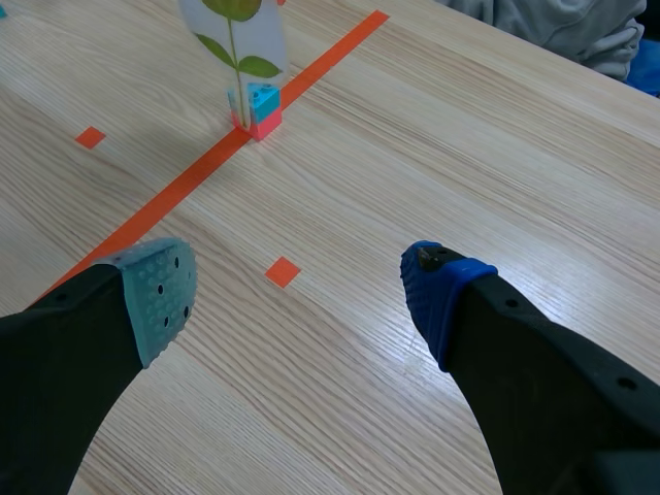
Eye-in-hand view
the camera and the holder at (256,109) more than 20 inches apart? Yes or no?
No

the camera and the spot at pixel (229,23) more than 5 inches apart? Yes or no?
Yes

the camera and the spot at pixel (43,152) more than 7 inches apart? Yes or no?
Yes

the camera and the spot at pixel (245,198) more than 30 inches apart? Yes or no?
No

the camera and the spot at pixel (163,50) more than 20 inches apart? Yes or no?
No

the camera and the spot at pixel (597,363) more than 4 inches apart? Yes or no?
No

